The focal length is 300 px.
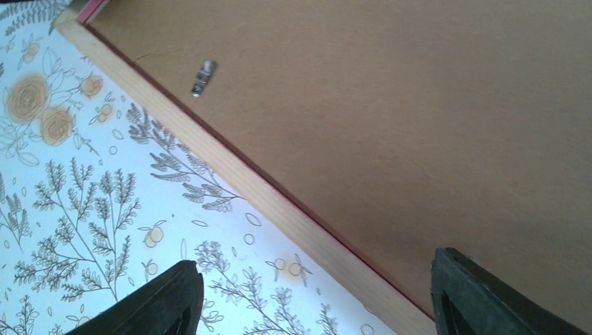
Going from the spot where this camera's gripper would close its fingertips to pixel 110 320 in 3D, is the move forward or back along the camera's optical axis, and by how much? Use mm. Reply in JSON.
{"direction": "back", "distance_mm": 38}

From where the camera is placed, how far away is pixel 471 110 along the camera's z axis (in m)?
0.15

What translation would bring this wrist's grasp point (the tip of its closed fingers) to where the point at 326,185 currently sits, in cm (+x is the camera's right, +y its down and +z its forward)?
(1.4, -2.5, 6.6)

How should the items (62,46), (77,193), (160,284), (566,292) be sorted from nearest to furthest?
(160,284), (566,292), (77,193), (62,46)

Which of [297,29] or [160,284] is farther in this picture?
[297,29]

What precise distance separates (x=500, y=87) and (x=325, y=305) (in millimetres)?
146

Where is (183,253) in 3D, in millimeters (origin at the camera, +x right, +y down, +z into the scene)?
(-68, 50, 179)

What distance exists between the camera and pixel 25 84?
0.23 metres

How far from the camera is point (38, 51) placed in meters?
0.24

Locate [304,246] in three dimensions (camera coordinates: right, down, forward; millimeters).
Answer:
(3, 39, 153)

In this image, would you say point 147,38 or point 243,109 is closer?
point 243,109

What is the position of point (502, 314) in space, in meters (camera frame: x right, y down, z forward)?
(0.043, 0.030, 0.062)

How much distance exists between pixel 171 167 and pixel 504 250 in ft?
0.62

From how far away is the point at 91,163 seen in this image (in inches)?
8.09

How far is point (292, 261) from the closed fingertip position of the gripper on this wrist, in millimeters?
72

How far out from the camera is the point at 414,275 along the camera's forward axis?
0.14 m

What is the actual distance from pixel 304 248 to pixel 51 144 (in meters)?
0.20

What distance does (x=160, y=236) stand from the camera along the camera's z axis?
0.18m

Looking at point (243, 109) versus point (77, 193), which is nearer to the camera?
point (243, 109)

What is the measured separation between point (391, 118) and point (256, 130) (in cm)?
7.7

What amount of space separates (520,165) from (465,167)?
24 millimetres

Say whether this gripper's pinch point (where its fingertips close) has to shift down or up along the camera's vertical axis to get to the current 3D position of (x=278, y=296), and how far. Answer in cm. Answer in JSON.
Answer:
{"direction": "down", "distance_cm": 3.5}

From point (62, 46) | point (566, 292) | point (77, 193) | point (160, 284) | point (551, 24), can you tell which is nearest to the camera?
point (160, 284)

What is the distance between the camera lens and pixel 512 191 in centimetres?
14.2

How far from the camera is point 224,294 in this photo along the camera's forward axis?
0.17 metres

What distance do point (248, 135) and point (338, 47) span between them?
7.6cm

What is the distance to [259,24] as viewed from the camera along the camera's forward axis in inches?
7.65
